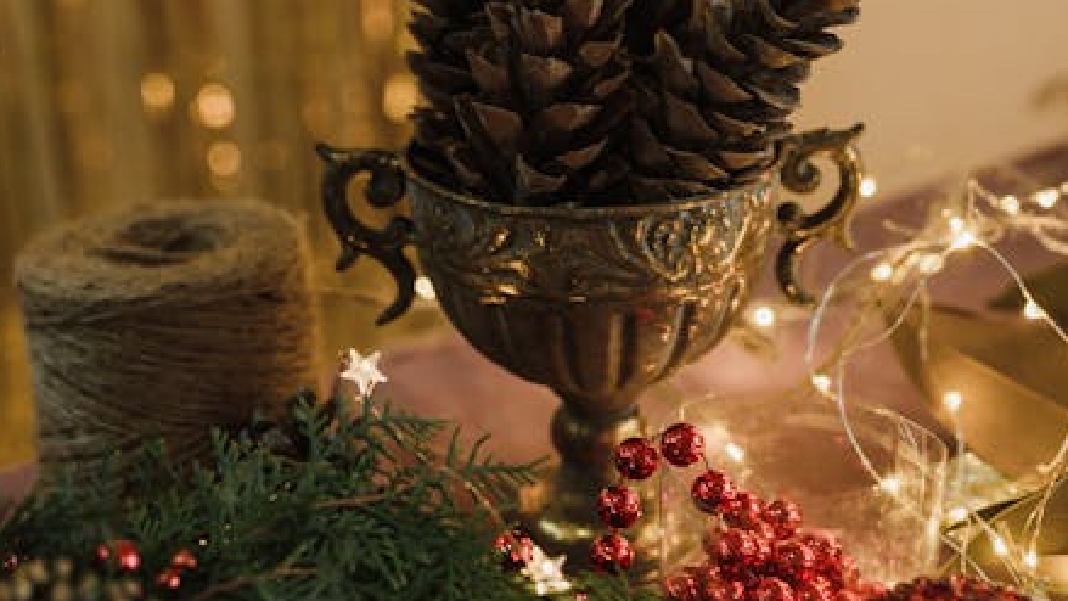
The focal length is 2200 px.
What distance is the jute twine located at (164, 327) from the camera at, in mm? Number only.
724
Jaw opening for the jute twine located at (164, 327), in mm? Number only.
101
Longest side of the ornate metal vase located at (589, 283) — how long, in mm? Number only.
154
